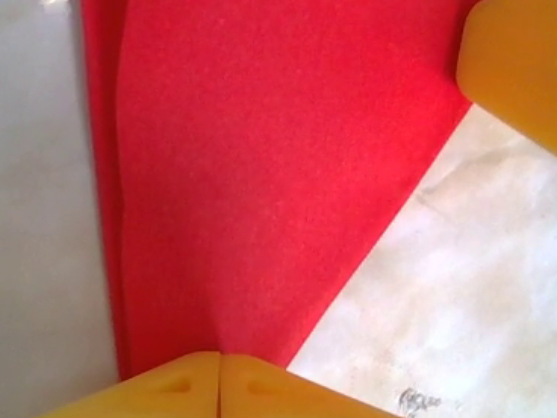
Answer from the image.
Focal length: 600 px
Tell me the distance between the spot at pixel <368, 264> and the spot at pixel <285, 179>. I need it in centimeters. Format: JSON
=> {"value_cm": 2.6}
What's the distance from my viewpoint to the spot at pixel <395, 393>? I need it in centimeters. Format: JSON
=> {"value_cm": 12.1}
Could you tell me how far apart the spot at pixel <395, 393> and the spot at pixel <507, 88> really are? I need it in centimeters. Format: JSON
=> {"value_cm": 6.3}
